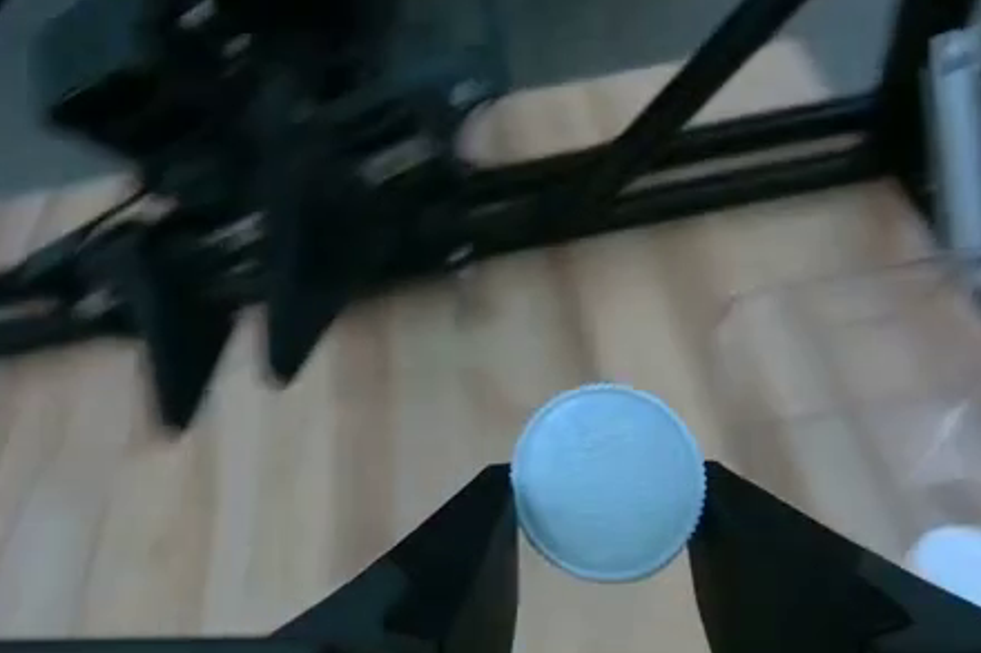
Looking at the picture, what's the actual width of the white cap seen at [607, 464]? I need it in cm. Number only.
2.4

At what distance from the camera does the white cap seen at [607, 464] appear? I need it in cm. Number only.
9.1

